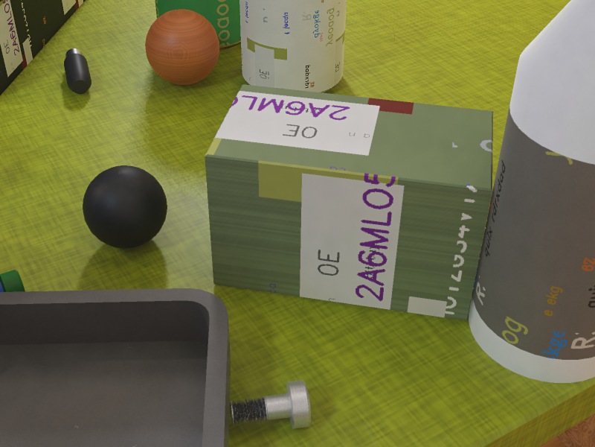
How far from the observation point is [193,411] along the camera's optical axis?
13.28 inches

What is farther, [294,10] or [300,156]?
[294,10]

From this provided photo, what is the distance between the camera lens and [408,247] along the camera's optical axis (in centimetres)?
36.4

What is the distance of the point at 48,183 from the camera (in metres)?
0.47

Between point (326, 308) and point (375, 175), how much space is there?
0.261 ft

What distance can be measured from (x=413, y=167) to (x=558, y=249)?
0.234 feet

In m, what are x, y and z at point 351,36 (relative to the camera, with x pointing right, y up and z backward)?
(0.042, 0.145, -0.629)

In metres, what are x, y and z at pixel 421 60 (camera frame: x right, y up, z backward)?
(0.092, 0.121, -0.599)

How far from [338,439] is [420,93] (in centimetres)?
29.8

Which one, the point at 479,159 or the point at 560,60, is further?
the point at 479,159

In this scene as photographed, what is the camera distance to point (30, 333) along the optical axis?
0.36m

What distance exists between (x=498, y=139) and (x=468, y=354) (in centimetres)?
19.1

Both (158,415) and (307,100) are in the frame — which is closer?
(158,415)

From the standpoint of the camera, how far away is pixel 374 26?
2.116 feet

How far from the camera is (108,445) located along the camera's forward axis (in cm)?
32.3

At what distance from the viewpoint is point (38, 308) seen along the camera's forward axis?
1.157 ft

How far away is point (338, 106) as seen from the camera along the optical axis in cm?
39.0
